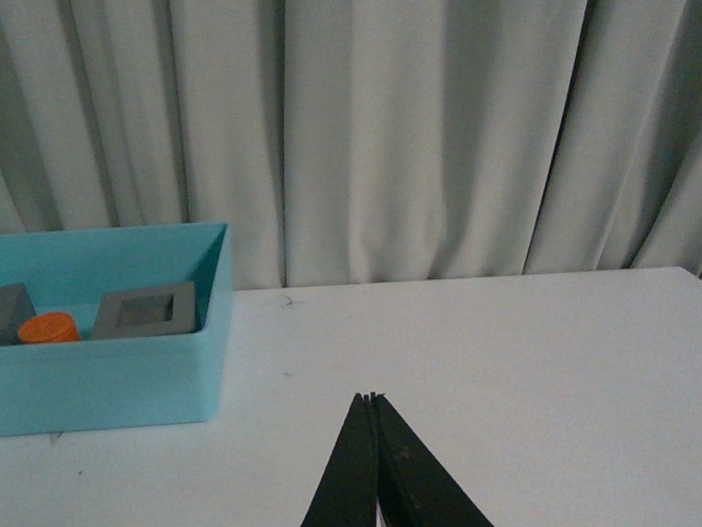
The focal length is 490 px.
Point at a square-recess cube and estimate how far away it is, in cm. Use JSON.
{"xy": [158, 310], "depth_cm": 46.7}
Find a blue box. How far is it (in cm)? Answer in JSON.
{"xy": [153, 380], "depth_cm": 41.1}
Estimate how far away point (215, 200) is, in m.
0.575
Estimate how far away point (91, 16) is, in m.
0.469
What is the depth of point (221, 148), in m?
0.544
